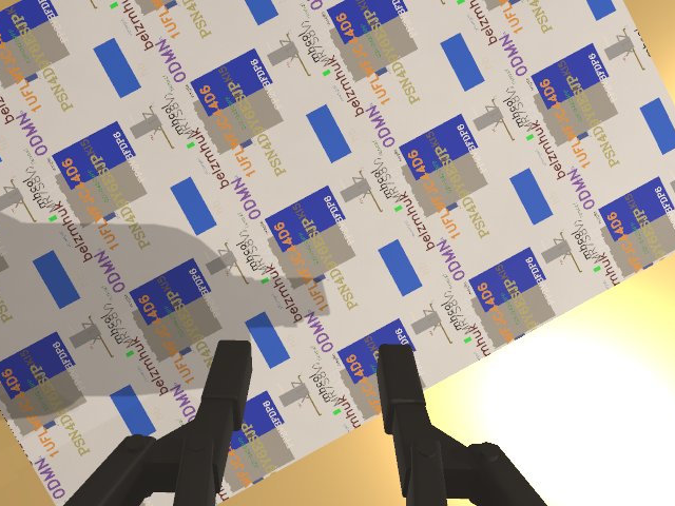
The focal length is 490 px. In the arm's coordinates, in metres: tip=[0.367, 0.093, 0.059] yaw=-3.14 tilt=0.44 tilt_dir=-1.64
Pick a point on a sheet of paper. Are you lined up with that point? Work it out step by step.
Sheet of paper: pixel (270, 201)
Where the gripper would land: (312, 335)
Offset right in the image: about -0.018 m
Offset up in the image: about 0.053 m
Image right, in the arm's axes = (cos(yaw), sin(yaw)) = (cos(-3.14), sin(-3.14)) = (-1.000, -0.002)
Image up, in the arm's axes = (-sin(yaw), cos(yaw)) = (0.002, -1.000)
Move = offset right * image right + offset up * image up = -0.018 * (-1.000, -0.002) + 0.053 * (0.002, -1.000) = (0.018, -0.053) m
Target = tip + move = (0.367, 0.093) + (0.018, -0.053) = (0.385, 0.040) m
Length of the move = sqrt(0.018^2 + (-0.053)^2) = 0.056 m
Lined up (within 0.02 m)? 0.056 >= 0.02, so no
